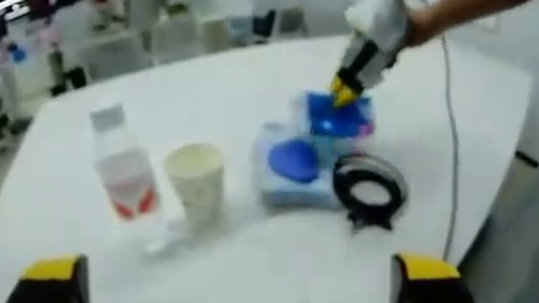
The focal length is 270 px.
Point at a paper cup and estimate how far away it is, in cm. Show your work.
Pixel: (194, 168)
Edges: (187, 146), (216, 219)
Apparent size = √((216 − 187)² + (219 − 146)²) = 79 px
Physical size ≈ 9.8 cm
Distance = focal length × physical size / apparent size = 270 × 9.8 / 79 = 33.5 cm
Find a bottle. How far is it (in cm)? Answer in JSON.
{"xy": [121, 161], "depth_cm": 23.7}
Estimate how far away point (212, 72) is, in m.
0.94
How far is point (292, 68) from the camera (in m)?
0.91
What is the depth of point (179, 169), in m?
0.30
